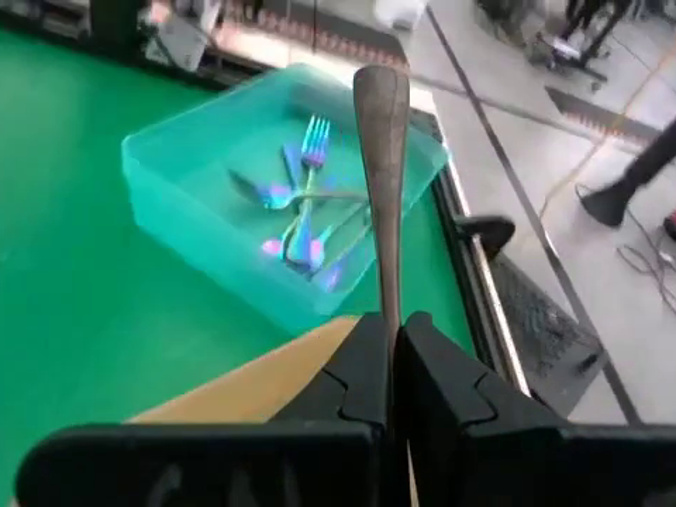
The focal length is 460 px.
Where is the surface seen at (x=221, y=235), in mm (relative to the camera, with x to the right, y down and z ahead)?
(-79, -12, 316)

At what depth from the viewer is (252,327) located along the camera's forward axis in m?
0.333

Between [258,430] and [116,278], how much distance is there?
1.039ft

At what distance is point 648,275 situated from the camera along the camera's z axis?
2292 mm

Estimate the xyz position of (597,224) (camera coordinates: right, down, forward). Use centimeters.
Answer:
(140.4, -15.6, 244.4)

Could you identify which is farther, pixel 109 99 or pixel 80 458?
pixel 109 99

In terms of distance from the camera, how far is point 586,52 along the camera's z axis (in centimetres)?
383.2

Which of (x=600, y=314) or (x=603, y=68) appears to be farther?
(x=603, y=68)

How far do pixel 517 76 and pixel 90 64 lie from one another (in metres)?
3.648

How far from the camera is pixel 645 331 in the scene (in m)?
1.974

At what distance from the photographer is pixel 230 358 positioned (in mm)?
311

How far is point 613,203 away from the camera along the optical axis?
95.67 inches

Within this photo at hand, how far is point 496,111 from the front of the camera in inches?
114.08

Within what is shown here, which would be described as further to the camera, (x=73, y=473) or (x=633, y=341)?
(x=633, y=341)

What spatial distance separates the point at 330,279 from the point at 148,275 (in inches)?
5.32

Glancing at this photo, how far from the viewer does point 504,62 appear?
3588 millimetres

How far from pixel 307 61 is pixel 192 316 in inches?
17.15
